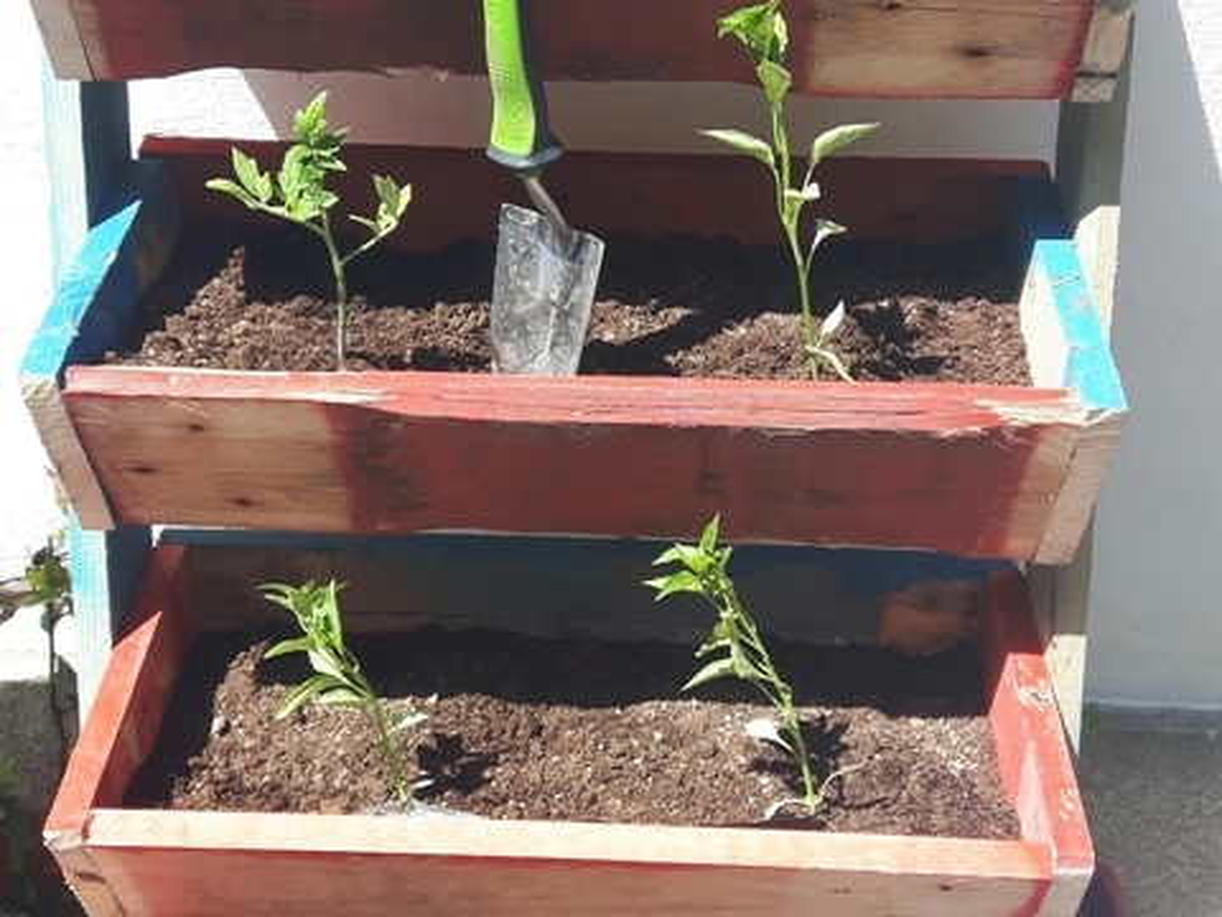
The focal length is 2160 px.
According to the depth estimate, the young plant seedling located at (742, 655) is 1.41m from the camera.
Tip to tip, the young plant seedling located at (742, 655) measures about 0.19m.
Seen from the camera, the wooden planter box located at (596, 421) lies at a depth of 1.33m.
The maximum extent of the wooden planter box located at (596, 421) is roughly 0.69m.
